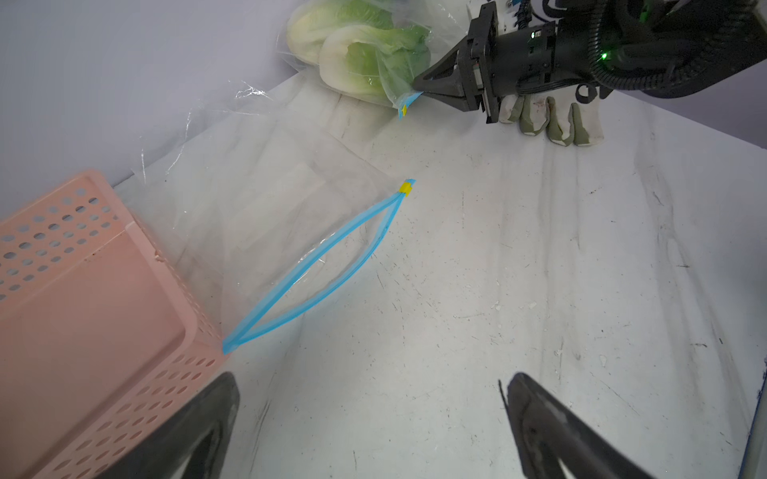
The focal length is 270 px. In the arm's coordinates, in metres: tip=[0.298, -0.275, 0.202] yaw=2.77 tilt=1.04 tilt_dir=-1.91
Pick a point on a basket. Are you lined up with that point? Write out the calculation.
Basket: pixel (83, 311)
Spot straight below the gripper: (390, 407)
Error right in the image: about -0.352 m
Error up in the image: about 0.091 m
Image right, in the arm's axes = (cos(yaw), sin(yaw)) = (cos(2.77), sin(2.77)) = (-0.932, 0.363)
Image up, in the arm's axes = (-sin(yaw), cos(yaw)) = (-0.363, -0.932)
Move = error right * image right + error up * image up = -0.352 * (-0.932, 0.363) + 0.091 * (-0.363, -0.932) = (0.295, -0.213) m
New position = tip + move = (0.298, -0.275) + (0.295, -0.213) = (0.593, -0.488) m
Distance to move = sqrt(0.295^2 + (-0.213)^2) = 0.364 m
Lined up (within 0.02 m)? 0.364 >= 0.02, so no
